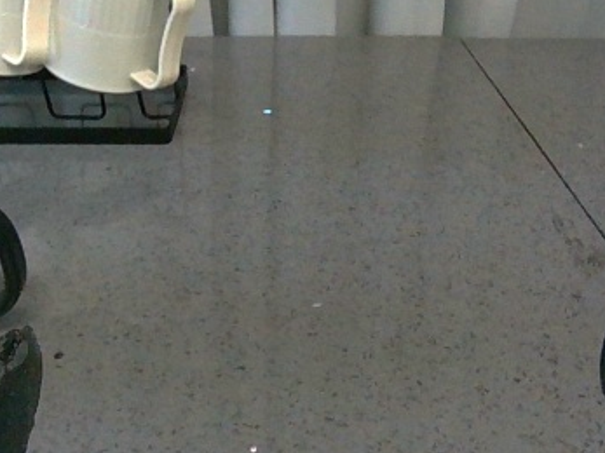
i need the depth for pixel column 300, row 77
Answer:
Close to 62.2 cm.
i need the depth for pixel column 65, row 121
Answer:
Close to 52.4 cm.
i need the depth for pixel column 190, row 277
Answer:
Close to 36.9 cm.
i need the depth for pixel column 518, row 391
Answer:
Close to 31.2 cm.
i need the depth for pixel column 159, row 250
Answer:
Close to 38.9 cm.
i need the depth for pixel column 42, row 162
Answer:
Close to 46.9 cm.
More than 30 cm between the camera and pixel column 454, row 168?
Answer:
Yes.
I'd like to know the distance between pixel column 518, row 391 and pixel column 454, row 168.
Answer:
My estimate is 20.4 cm.
